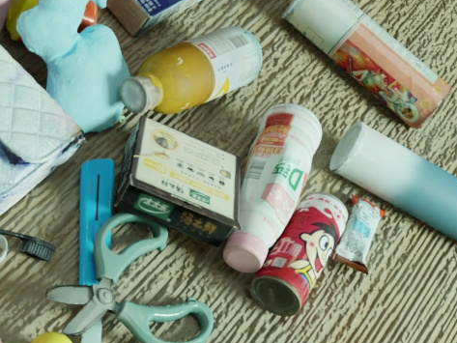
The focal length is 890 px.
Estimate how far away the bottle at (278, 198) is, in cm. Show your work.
Edges: (300, 105), (239, 271)
True size ≈ 18.0 cm
Size in the image = √((300 - 239)² + (271 - 105)²) = 177 px
Distance = focal length × true size / size in the image = 890 × 18.0 / 177 = 90.5 cm
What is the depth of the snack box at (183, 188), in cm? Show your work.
Edges: (116, 179), (237, 223)
True size ≈ 12.4 cm
Size in the image = √((237 - 116)² + (223 - 179)²) = 129 px
Distance = focal length × true size / size in the image = 890 × 12.4 / 129 = 85.6 cm
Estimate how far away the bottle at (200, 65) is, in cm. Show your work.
Edges: (121, 98), (261, 47)
True size ≈ 15.6 cm
Size in the image = √((261 - 121)² + (98 - 47)²) = 149 px
Distance = focal length × true size / size in the image = 890 × 15.6 / 149 = 93.2 cm
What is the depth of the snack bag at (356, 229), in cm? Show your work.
Edges: (370, 200), (350, 267)
True size ≈ 7.4 cm
Size in the image = √((370 - 350)² + (267 - 200)²) = 70 px
Distance = focal length × true size / size in the image = 890 × 7.4 / 70 = 94.1 cm
